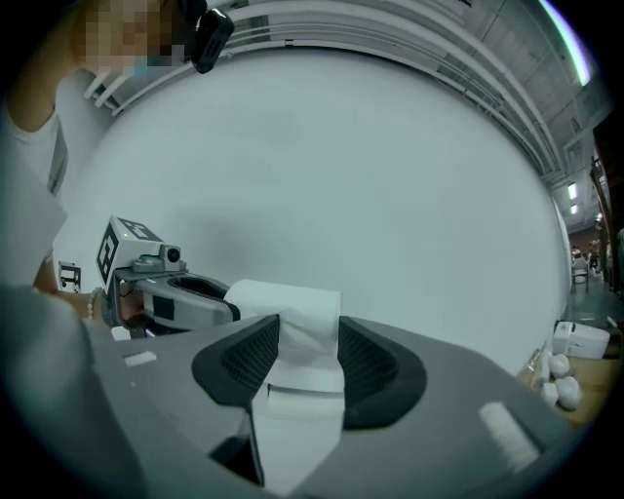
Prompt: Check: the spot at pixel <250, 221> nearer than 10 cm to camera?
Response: No.

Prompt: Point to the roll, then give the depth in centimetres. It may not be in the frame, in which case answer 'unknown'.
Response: <288, 304>, 12 cm

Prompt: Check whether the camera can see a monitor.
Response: No.

